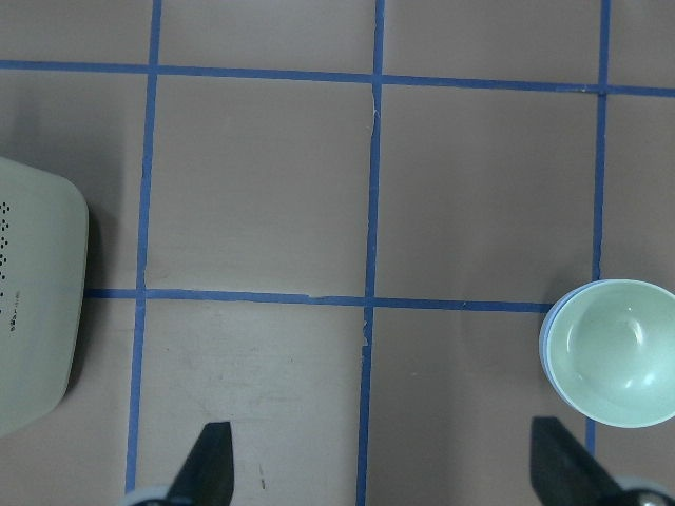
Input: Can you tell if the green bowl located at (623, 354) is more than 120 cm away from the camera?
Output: Nope.
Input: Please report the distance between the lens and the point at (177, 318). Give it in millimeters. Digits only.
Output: 518
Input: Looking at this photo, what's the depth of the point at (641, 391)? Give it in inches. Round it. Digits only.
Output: 19
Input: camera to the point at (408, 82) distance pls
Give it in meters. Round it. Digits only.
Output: 0.53
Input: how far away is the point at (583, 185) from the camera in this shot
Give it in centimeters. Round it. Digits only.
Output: 53
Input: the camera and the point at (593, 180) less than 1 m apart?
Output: Yep.
